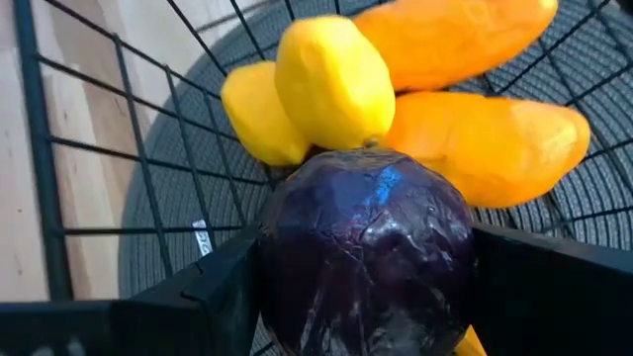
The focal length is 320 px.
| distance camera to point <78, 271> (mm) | 215 |
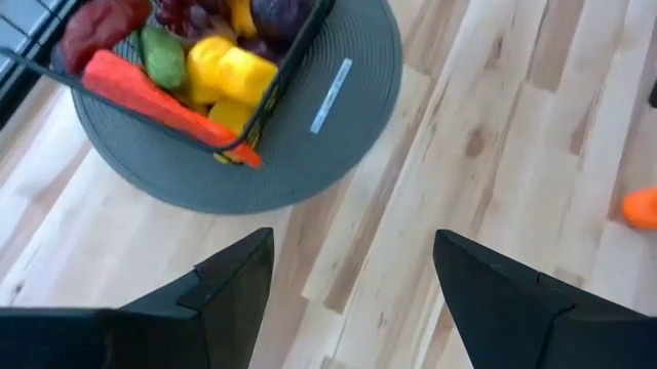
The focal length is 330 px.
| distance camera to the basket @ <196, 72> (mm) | 288 |
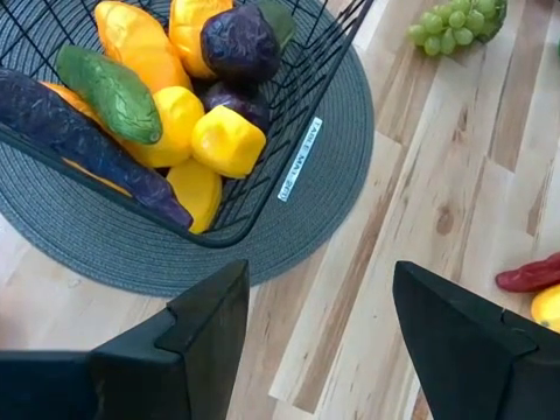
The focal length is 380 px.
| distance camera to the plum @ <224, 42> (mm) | 289 |
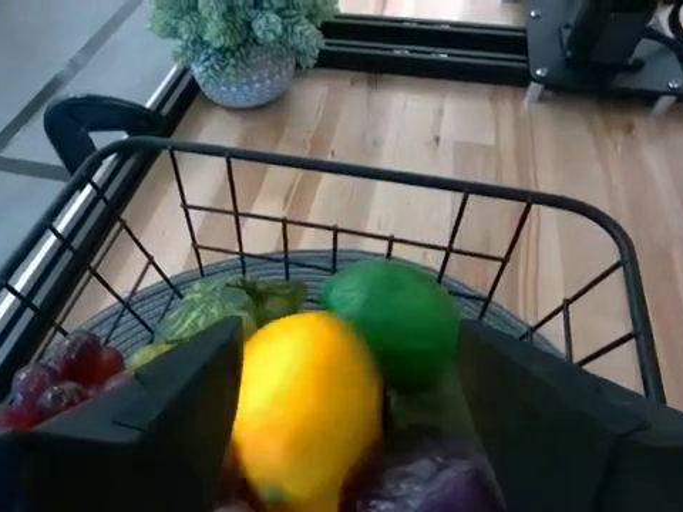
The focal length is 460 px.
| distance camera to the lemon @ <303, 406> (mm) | 145 |
